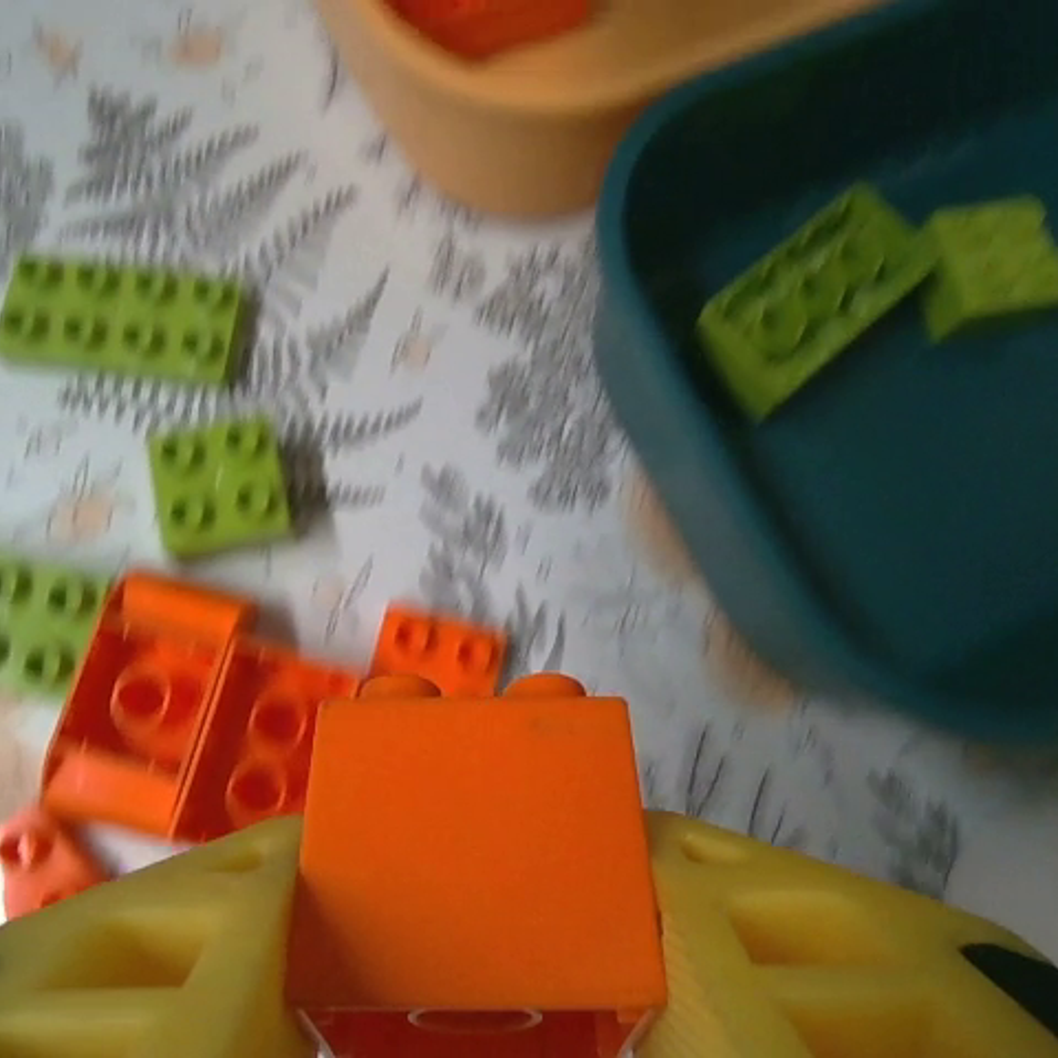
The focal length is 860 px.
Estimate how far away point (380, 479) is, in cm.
23.7
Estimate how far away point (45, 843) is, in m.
0.20
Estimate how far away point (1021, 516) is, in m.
0.24
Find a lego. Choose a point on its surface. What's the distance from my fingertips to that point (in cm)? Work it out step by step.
Where the fingertips would meet: pixel (471, 856), depth ≈ 9.3 cm
Lego: pixel (73, 314), depth ≈ 23.0 cm
Ahead = object depth − fingertip depth = 23.0 − 9.3 = 13.7 cm
Right of the fingertips ≈ -10.5 cm
Down from the fingertips ≈ -9.3 cm
Straight-line distance = √(ahead² + right² + down²) = √(13.7² + (-10.5)² + (-9.3)²) = 19.6 cm
